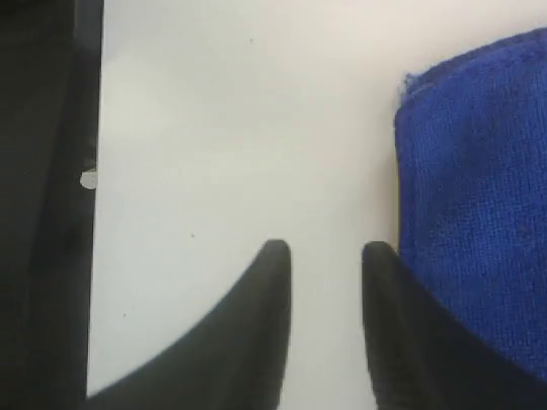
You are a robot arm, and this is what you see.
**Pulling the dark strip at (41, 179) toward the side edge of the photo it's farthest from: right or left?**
right

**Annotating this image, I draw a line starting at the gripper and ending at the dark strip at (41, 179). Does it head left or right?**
left

